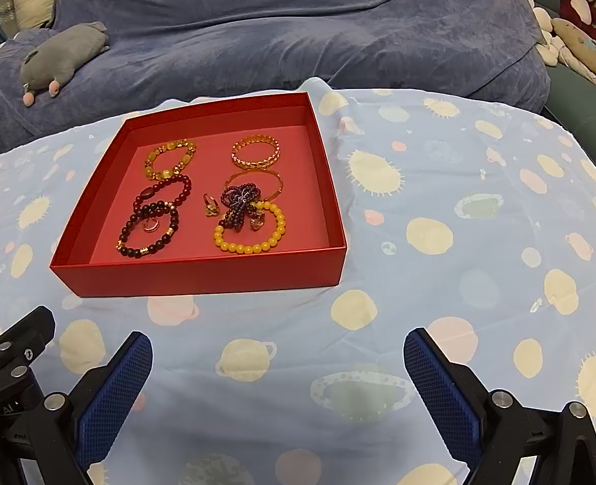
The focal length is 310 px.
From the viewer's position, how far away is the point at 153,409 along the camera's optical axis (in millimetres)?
184

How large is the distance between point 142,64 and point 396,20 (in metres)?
0.889

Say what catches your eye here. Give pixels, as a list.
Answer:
- orange bead bracelet [250,228]

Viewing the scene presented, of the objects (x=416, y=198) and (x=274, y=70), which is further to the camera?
(x=274, y=70)

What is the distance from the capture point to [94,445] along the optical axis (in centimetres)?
5.7

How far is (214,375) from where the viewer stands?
0.202 metres

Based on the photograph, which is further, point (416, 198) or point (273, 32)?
point (273, 32)

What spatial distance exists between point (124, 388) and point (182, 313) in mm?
153

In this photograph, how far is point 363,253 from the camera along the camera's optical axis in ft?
0.860

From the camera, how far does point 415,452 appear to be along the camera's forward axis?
0.163 m

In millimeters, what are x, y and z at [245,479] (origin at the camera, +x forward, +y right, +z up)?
(156, -31, -151)

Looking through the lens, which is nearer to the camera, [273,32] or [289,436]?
[289,436]

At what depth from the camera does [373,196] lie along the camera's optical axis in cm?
30.1

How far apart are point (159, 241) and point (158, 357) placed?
0.109 meters

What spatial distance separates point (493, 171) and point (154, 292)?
0.399m

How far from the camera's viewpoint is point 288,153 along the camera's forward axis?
0.351 m

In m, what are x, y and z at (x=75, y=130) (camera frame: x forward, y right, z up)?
(0.449, -0.409, 0.212)

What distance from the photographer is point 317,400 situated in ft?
0.627
